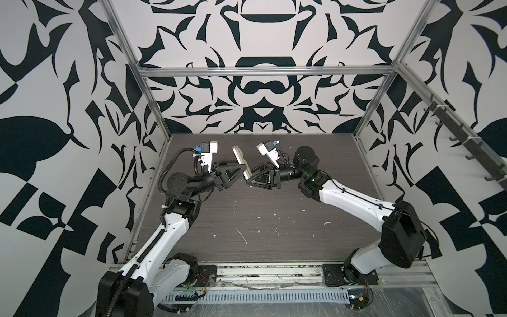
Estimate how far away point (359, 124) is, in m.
1.219
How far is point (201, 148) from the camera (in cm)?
58.2
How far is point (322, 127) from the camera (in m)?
1.246
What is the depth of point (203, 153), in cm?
58.5
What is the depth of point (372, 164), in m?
1.140
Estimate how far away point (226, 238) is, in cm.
84.6
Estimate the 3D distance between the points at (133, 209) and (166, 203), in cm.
47.6
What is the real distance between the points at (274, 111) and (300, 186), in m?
0.637
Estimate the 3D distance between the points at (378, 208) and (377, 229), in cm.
5.0
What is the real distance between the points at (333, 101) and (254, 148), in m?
0.704
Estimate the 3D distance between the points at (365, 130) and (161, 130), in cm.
122.3
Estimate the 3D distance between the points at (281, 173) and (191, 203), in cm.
28.9
